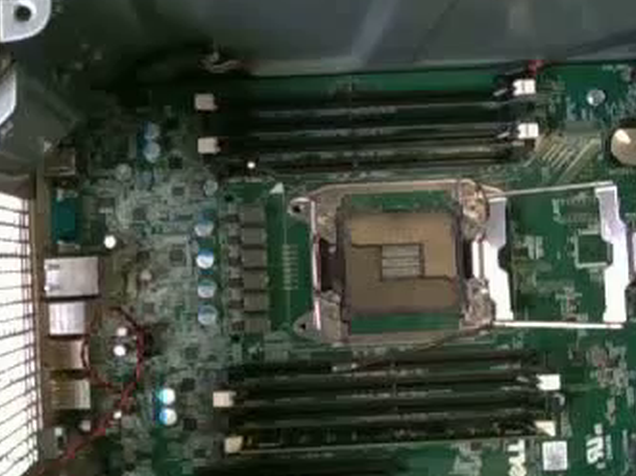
Along the viewing direction, how far away is the motherboard at pixel (414, 331)? In meters, please.
0.364m
Please report the distance between the lens and point (548, 102). In meters, please.
0.375m
Estimate, in the real 3D scene, the distance from the motherboard at pixel (414, 331) to point (137, 22). In meters, please.
0.194m
